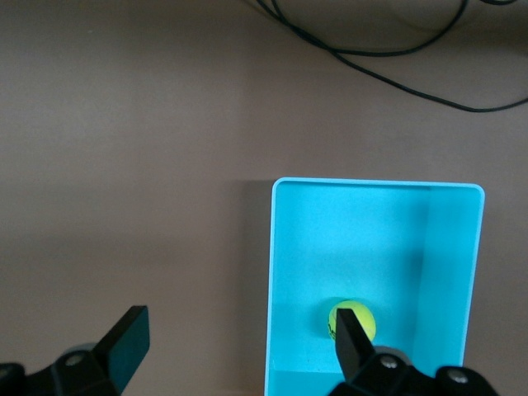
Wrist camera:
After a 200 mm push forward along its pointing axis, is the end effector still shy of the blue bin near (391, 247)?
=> yes
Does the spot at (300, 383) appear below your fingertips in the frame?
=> yes
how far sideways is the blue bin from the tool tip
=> right: 198 mm
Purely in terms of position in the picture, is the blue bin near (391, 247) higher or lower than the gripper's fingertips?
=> higher
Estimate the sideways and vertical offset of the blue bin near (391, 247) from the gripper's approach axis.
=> right: 198 mm / down: 45 mm
